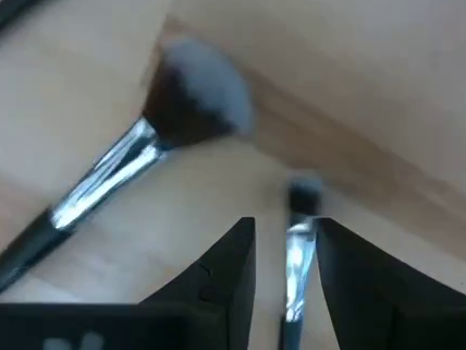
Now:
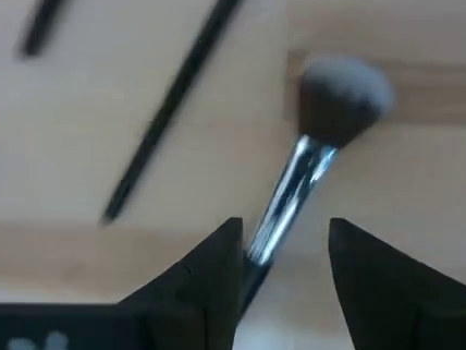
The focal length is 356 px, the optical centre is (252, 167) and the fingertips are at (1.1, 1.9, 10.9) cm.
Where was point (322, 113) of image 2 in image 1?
[169, 105]
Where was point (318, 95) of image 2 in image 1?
[172, 82]
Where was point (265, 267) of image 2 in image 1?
[63, 233]
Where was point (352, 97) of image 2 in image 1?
[202, 104]
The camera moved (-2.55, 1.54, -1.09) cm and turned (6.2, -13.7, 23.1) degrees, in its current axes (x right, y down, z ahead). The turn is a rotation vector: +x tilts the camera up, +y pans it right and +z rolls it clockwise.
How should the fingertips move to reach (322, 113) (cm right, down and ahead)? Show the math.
In image 1: (169, 105)
Lens distortion: small
Without the rotation = (169, 105) rotated by (-6.2, 13.7, -23.1) degrees = (244, 164)
Disparity in x = 244 - 322 = -78 px
Pixels from centre = 244 - 252 = -8 px
Depth = (focal length × move right - pixels from centre × move ahead) / disparity = (356 × (-2.55) - (-8) × (-1.09)) / (-78) = (-907.8 - 8.72) / (-78) = -916.52 / (-78) = 11.8 cm
Right of the camera = (x - centre x) × depth / focal length = (322 - 252) × 11.8 / 356 = 2.3 cm
Down from the camera = (y - centre y) × depth / focal length = (113 - 167) × 11.8 / 356 = -1.8 cm
Offset = (right, down, depth) - fingertips = (2.3, -1.8, 11.8) - (1.1, 1.9, 10.9) = (1.2, -3.7, 0.9) cm
Between the fingers? no
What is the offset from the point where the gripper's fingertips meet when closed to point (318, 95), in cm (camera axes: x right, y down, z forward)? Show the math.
In image 1: (172, 82)
Lens distortion: small
Without the rotation = (172, 82) rotated by (-6.2, 13.7, -23.1) degrees = (239, 143)
Disparity in x = 239 - 318 = -79 px
Pixels from centre = 239 - 252 = -13 px
Depth = (focal length × move right - pixels from centre × move ahead) / disparity = (356 × (-2.55) - (-13) × (-1.09)) / (-79) = (-907.8 - 14.17) / (-79) = -921.97 / (-79) = 11.7 cm
Right of the camera = (x - centre x) × depth / focal length = (318 - 252) × 11.7 / 356 = 2.2 cm
Down from the camera = (y - centre y) × depth / focal length = (95 - 167) × 11.7 / 356 = -2.4 cm
Offset = (right, down, depth) - fingertips = (2.2, -2.4, 11.7) - (1.1, 1.9, 10.9) = (1.1, -4.3, 0.8) cm
Between the fingers? no
